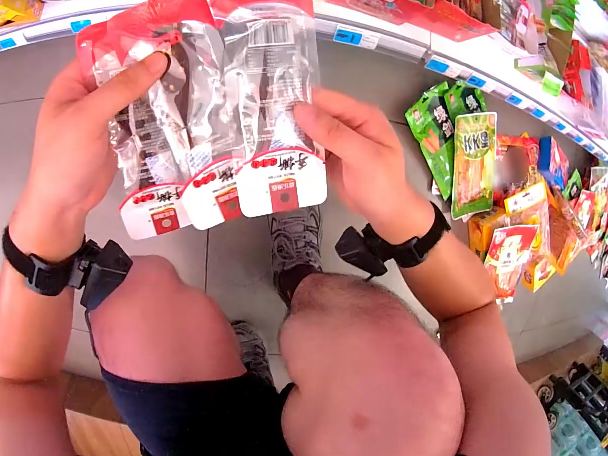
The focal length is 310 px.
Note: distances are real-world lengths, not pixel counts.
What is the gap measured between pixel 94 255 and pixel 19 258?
6.6 cm

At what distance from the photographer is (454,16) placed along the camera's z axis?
35.8 centimetres

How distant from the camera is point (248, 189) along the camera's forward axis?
22.2 centimetres

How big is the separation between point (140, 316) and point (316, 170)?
0.761ft

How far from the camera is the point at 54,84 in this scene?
135 mm

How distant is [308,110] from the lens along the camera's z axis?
0.199 m

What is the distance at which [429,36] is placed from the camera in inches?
18.55

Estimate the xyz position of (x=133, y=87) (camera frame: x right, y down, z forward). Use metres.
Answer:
(-0.098, -0.084, 0.146)

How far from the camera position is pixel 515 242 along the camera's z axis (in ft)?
2.227

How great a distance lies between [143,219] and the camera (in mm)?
226

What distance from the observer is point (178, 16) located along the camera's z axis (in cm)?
15.1

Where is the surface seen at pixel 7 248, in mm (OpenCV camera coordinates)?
(-224, 18, 152)

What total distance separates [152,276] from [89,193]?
16.2 cm

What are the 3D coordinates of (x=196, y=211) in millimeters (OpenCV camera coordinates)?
(-83, -12, 228)

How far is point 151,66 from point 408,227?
0.801ft

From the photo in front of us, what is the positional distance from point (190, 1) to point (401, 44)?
1.502 ft

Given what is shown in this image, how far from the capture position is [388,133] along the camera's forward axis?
0.217m
